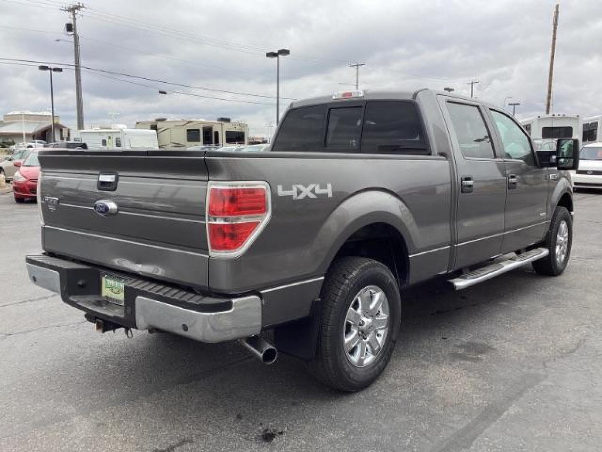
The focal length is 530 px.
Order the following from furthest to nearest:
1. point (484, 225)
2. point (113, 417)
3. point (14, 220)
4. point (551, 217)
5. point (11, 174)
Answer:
point (11, 174) → point (14, 220) → point (551, 217) → point (484, 225) → point (113, 417)

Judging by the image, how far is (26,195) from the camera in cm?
1521

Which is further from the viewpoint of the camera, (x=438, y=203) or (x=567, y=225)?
(x=567, y=225)

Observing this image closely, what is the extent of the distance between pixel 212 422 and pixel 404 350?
5.62 feet

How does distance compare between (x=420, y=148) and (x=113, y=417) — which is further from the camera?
(x=420, y=148)

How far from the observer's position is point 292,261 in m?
2.92

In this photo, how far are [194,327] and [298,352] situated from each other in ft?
2.53

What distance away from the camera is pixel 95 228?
3332 millimetres

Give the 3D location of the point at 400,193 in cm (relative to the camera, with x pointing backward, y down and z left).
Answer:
(-364, -22, -68)

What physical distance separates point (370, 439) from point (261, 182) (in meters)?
1.53

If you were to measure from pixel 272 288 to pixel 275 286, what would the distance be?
0.02 m

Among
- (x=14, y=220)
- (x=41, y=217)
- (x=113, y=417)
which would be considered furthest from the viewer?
(x=14, y=220)

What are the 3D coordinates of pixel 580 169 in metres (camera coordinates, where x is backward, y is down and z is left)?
(-18.23, -1.93, -9.62)

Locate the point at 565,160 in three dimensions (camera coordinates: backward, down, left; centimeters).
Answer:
(-577, -72, -288)

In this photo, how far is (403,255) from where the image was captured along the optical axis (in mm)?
3854

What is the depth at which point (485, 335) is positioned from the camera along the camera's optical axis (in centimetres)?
452

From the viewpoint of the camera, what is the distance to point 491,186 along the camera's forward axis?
4656mm

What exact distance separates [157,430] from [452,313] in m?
3.10

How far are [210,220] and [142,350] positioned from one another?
201 centimetres

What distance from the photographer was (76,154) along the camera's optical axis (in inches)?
134

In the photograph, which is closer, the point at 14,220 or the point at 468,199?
the point at 468,199

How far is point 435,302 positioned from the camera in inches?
215

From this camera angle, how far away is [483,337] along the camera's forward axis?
4465 mm
